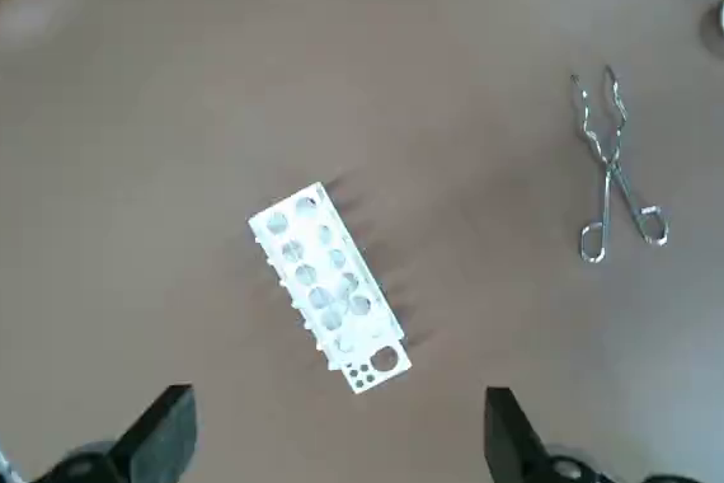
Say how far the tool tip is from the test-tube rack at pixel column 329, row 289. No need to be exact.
around 14 inches
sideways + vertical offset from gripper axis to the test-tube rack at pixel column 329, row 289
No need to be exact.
left: 2 inches and down: 2 inches
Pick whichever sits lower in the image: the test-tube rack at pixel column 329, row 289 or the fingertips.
the fingertips
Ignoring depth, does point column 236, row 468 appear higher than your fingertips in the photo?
no
